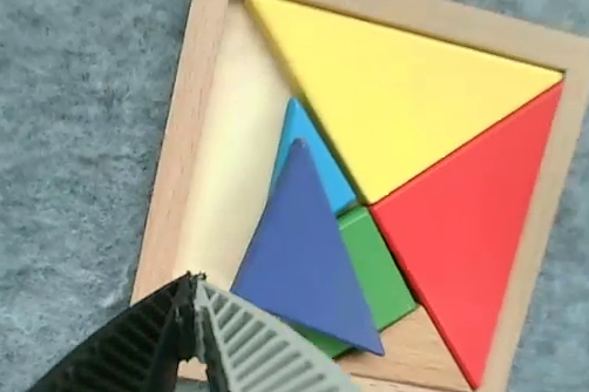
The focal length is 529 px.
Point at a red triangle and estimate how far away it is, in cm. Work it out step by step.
Location: (466, 236)
Edges: (381, 200), (518, 237)
Span in pixels = √((518 − 381)² + (237 − 200)²) = 142 px
True span ≈ 4.5 cm
Depth = focal length × true span ÷ span in pixels = 529 × 4.5 ÷ 142 = 16.8 cm
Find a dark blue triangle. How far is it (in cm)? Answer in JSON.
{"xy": [302, 250], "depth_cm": 15.1}
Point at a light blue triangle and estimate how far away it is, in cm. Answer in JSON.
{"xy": [317, 154], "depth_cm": 15.2}
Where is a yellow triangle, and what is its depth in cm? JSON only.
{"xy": [396, 95], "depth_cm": 15.2}
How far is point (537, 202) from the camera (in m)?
0.160
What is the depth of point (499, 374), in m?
0.166
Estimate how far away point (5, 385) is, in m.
0.159
